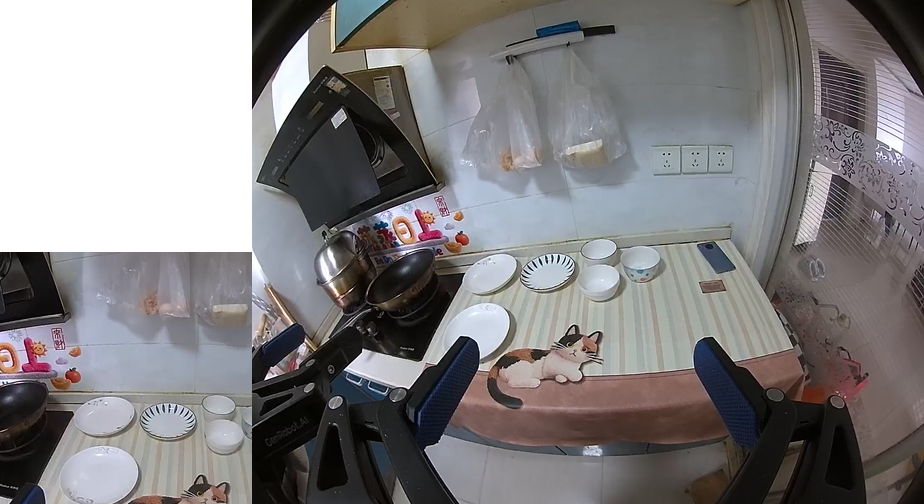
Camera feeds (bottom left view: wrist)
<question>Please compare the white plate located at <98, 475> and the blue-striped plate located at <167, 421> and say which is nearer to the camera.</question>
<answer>The white plate.</answer>
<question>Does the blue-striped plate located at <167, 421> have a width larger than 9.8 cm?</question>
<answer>Yes.</answer>
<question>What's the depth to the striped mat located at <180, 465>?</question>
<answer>Approximately 69.1 cm.</answer>
